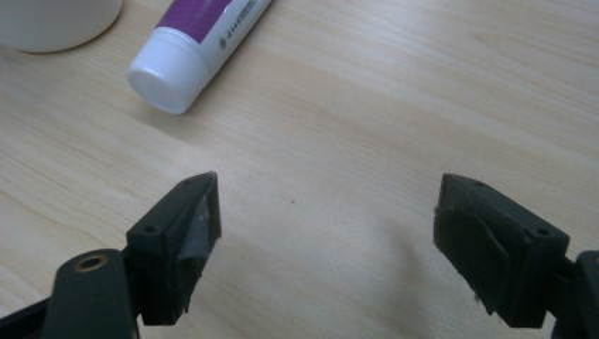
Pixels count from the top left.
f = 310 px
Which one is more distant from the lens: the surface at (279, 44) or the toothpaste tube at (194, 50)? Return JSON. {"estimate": "surface at (279, 44)"}
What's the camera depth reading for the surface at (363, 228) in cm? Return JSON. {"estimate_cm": 12.2}
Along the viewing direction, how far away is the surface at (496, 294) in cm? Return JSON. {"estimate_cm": 6.9}
